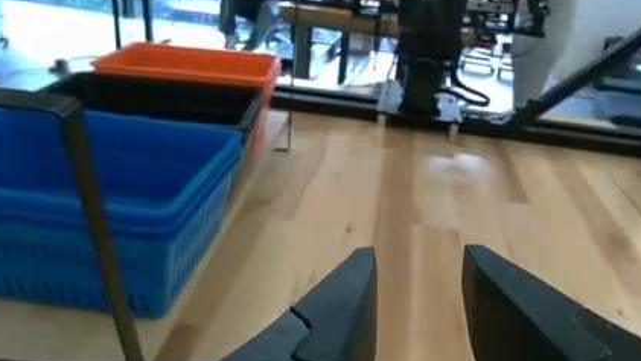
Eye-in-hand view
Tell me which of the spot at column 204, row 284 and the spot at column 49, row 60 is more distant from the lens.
The spot at column 49, row 60
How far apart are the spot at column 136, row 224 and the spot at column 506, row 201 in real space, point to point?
40.9 centimetres
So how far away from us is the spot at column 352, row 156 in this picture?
61.7 centimetres
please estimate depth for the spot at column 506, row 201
53.0 centimetres
